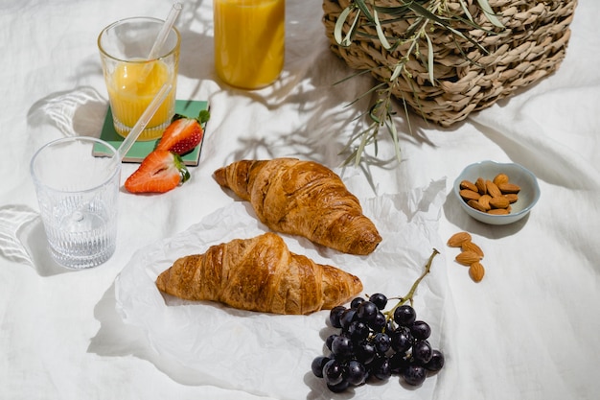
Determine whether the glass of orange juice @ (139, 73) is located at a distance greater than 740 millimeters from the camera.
Yes.
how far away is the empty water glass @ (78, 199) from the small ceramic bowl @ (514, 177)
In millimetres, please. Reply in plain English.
My estimate is 385 millimeters.
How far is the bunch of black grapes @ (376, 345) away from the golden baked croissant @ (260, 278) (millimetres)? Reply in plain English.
110 millimeters or so.
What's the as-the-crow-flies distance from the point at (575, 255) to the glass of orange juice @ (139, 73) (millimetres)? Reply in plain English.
Approximately 422 millimeters.
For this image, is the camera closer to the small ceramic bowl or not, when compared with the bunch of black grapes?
No.
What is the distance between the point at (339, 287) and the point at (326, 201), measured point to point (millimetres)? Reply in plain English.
The distance is about 90 millimeters.
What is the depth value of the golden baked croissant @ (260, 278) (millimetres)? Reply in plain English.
961 millimeters from the camera.
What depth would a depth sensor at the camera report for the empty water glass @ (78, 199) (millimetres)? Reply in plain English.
Roughly 992 millimeters from the viewpoint.
